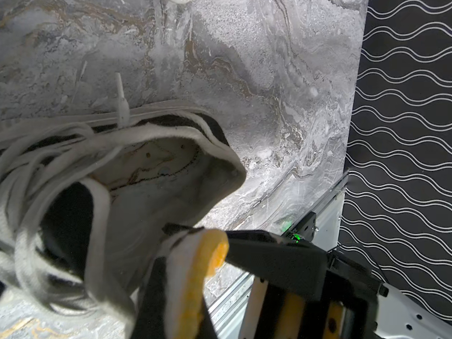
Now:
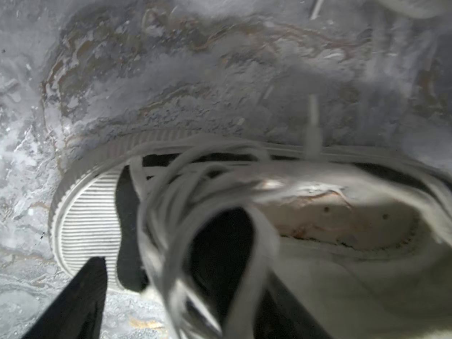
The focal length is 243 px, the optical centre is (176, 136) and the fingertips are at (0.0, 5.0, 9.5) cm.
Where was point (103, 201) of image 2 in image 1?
out of view
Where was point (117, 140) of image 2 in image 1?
out of view
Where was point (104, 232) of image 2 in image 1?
out of view
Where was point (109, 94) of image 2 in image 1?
out of view
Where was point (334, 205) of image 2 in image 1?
[152, 149]
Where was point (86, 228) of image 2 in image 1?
out of view
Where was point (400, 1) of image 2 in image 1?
out of view
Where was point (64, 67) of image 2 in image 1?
out of view
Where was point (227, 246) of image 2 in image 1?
[71, 217]
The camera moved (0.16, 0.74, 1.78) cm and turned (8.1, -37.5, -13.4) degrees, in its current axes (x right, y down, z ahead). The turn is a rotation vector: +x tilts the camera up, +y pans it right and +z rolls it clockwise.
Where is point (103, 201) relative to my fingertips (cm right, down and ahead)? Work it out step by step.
In image 1: out of view, so can't triangulate
Depth by eye ~ 14.7 cm
Right of the camera ~ -4.4 cm
Down from the camera ~ 3.7 cm
From the fingertips = (right, down, depth) - fingertips = (-4.4, 3.7, 14.7) - (0.0, 5.0, 9.5) = (-4.4, -1.3, 5.2) cm
If I closed now, would that point be between the fingertips? no
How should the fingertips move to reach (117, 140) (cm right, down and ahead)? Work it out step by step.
In image 1: out of view, so can't triangulate
Depth by eye ~ 16.8 cm
Right of the camera = (x - centre x) * depth / focal length = (117 - 176) * 16.8 / 243 = -4.1 cm
Down from the camera = (y - centre y) * depth / focal length = (140 - 136) * 16.8 / 243 = 0.3 cm
From the fingertips = (right, down, depth) - fingertips = (-4.1, 0.3, 16.8) - (0.0, 5.0, 9.5) = (-4.1, -4.7, 7.3) cm
If I closed now, would that point be between the fingertips? no
